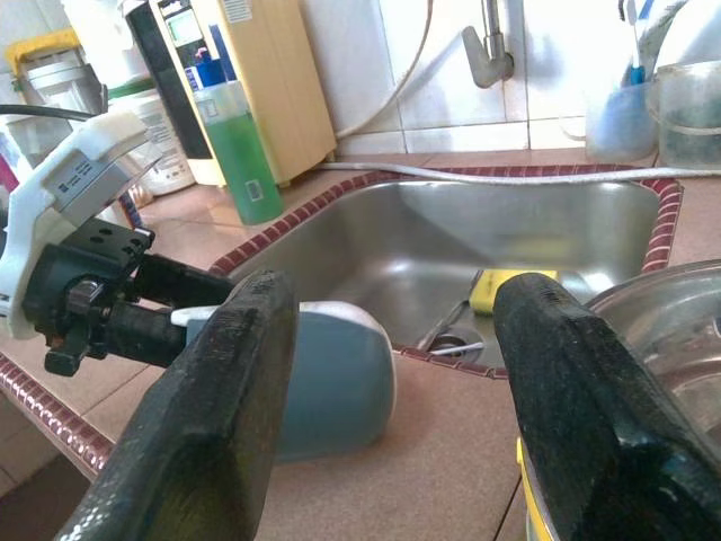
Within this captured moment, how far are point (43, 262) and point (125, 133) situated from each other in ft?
0.21

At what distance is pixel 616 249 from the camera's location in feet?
1.57

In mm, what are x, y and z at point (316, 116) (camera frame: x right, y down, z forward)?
(-70, -229, 693)

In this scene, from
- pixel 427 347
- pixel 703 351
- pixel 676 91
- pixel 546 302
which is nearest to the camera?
pixel 546 302

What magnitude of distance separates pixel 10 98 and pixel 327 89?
65.6 cm

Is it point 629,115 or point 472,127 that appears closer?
point 629,115

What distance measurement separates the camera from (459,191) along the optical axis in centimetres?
57.7

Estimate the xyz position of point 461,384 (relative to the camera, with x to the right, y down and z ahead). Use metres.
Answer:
(0.058, 0.069, 0.262)

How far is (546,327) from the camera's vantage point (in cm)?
7.6

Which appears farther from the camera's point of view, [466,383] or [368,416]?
[466,383]

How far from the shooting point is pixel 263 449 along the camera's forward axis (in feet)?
0.23

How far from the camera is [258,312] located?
0.08 meters

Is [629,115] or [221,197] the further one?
[221,197]

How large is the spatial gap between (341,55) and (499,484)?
638 mm

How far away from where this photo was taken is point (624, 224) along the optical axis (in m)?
0.46

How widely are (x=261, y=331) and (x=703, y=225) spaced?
1.271ft

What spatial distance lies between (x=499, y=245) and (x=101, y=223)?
1.554 feet

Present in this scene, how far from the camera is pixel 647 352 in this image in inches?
5.96

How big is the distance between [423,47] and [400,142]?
15.0cm

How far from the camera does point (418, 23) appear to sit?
1.939 ft

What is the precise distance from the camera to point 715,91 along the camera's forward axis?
37.1 cm

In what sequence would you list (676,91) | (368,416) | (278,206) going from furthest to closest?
1. (278,206)
2. (676,91)
3. (368,416)

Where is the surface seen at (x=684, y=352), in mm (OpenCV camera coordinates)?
(107, 28, 150)
